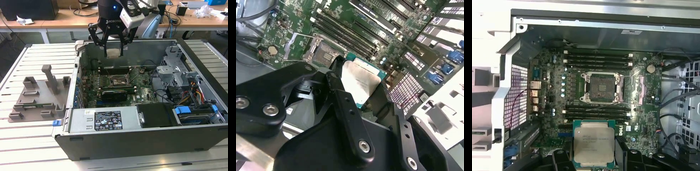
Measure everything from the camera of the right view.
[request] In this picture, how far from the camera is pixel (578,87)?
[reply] About 34 cm from the camera.
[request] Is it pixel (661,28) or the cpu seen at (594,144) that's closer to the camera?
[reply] That would be the cpu seen at (594,144).
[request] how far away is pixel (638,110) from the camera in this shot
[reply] I'd say 34 cm.
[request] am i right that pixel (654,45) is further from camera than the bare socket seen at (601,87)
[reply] No
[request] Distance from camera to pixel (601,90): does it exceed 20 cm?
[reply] Yes
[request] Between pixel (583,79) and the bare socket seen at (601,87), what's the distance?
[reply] approx 5 cm
